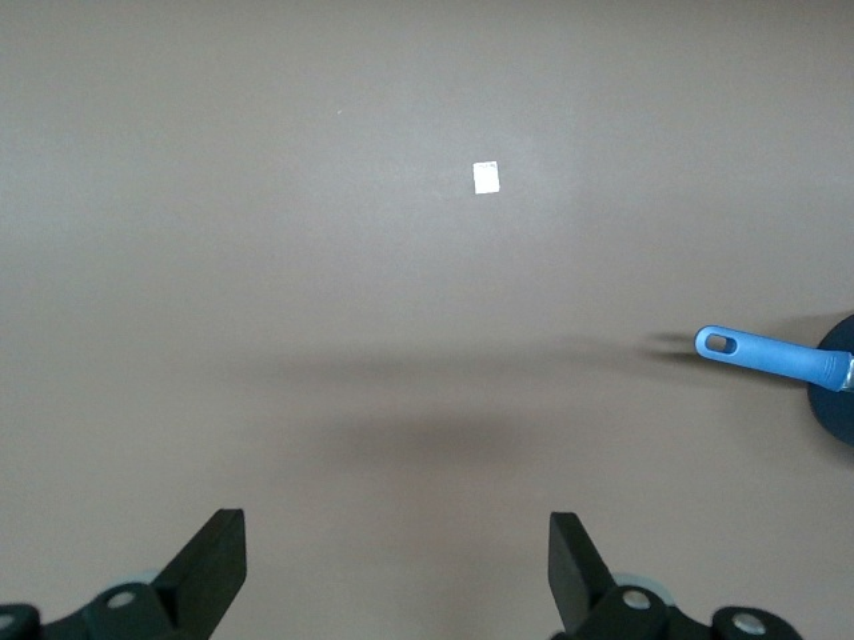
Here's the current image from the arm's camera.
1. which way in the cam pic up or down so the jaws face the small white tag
Up.
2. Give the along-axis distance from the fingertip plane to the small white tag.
38.2 centimeters.
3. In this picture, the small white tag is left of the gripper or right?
Right.
